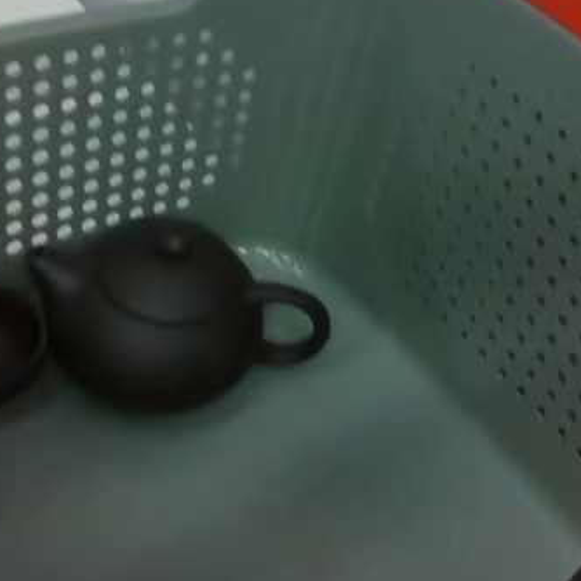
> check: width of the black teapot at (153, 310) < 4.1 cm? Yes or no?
no
